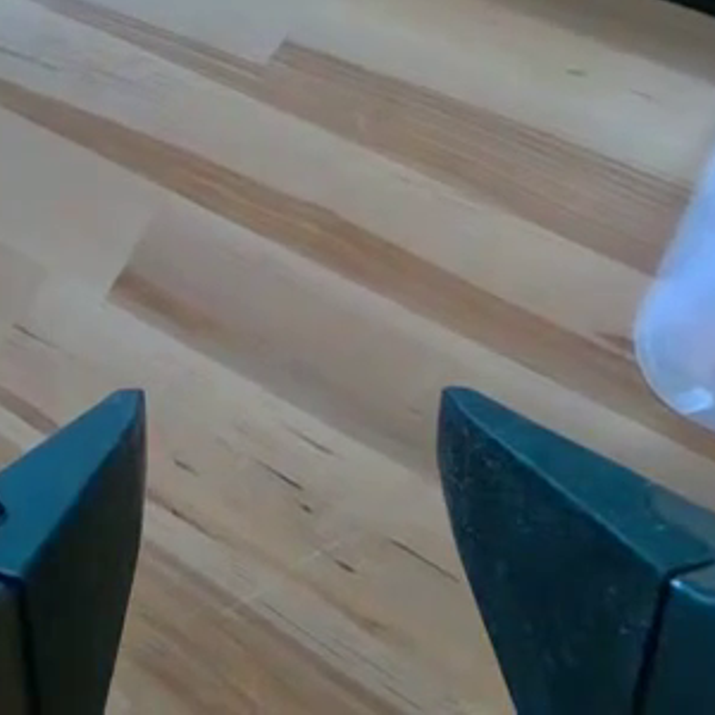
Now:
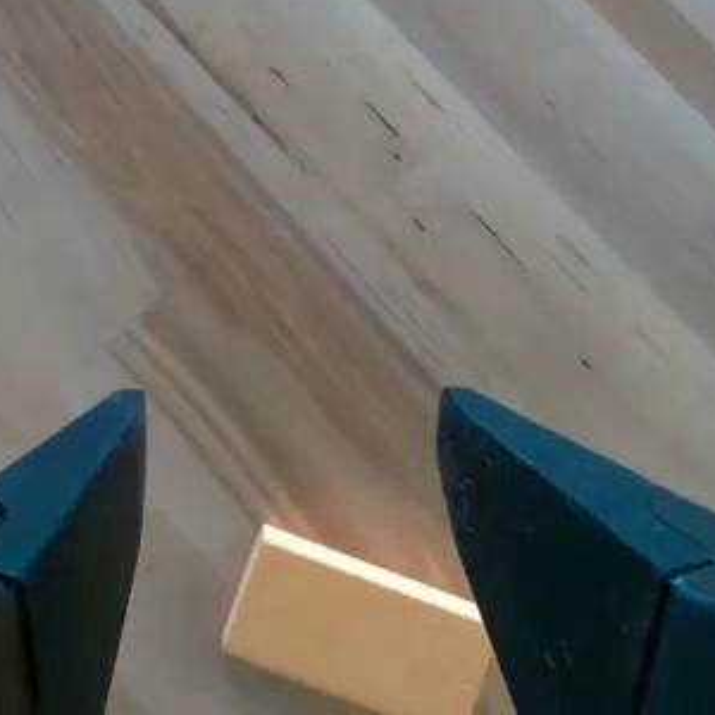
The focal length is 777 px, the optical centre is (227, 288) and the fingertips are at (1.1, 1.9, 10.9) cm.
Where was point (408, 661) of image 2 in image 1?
out of view
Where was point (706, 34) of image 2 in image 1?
[536, 311]
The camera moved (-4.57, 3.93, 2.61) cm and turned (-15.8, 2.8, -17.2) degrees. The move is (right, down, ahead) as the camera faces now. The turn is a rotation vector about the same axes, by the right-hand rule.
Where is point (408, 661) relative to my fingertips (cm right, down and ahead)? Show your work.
Same point in image 1: out of view, so can't triangulate
Estimated depth ≈ 18.4 cm
Right of the camera = (x − centre x) × depth ÷ focal length = (408 − 227) × 18.4 ÷ 777 = 4.3 cm
Down from the camera = (y − centre y) × depth ÷ focal length = (661 − 288) × 18.4 ÷ 777 = 8.8 cm
From the fingertips = (right, down, depth) − fingertips = (4.3, 8.8, 18.4) − (1.1, 1.9, 10.9) = (3.2, 6.9, 7.5) cm
Would the fingertips close on that exact spot? no
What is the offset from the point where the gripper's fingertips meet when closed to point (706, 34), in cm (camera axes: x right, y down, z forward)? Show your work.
Same point in image 1: (536, 311)
Lens distortion: small
Corrected for the turn = (536, 311) rotated by (15.8, -2.8, 17.2) degrees = (509, 184)
Parallax in x = 509 − 706 = -197 px
Pixels from centre = 509 − 227 = 282 px
Depth = (focal length × move right − pixels from centre × move ahead) ÷ parallax = (777 × (-4.57) − 282 × 2.61) ÷ (-197) = (-3550.89 − 736.02) ÷ (-197) = -4286.91 ÷ (-197) = 21.8 cm
Right of the camera ≈ 13.6 cm
Down from the camera ≈ -7.2 cm
From the fingertips = (right, down, depth) − fingertips = (13.6, -7.2, 21.8) − (1.1, 1.9, 10.9) = (12.5, -9.1, 10.9) cm
Would the fingertips close on that exact spot? no
